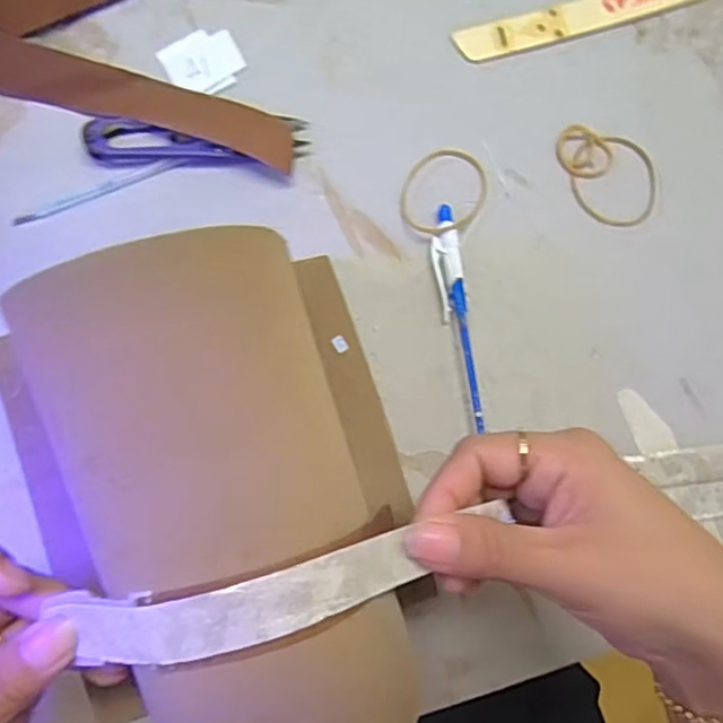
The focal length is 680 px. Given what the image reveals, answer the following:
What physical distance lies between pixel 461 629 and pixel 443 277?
177 millimetres

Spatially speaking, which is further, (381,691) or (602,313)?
(602,313)

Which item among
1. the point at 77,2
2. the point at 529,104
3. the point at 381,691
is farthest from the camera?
the point at 529,104

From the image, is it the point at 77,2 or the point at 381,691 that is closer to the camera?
the point at 381,691

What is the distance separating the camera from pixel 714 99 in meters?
0.356

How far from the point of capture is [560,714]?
16.01 inches

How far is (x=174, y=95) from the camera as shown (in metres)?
0.323

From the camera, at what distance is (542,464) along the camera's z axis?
9.59 inches

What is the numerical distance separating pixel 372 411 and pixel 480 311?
2.95 inches

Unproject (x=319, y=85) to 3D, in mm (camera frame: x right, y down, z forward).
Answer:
(-21, -136, 333)

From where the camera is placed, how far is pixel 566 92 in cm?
34.7

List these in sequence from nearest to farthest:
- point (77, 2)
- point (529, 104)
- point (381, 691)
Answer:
point (381, 691), point (77, 2), point (529, 104)

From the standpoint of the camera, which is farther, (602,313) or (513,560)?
(602,313)

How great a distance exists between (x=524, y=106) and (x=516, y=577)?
0.236 meters

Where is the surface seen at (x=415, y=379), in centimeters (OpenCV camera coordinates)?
(2.7, 0.9, 33.9)

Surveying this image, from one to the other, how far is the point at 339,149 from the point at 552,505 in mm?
198

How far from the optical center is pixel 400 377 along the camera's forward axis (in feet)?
1.110

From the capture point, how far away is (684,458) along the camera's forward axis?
1.150ft

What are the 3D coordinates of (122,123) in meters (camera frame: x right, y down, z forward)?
(-0.112, -0.111, 0.317)

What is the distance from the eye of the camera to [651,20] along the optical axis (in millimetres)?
354

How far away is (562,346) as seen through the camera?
1.141ft

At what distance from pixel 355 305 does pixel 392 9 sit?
149 mm

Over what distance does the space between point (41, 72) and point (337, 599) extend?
0.271 m
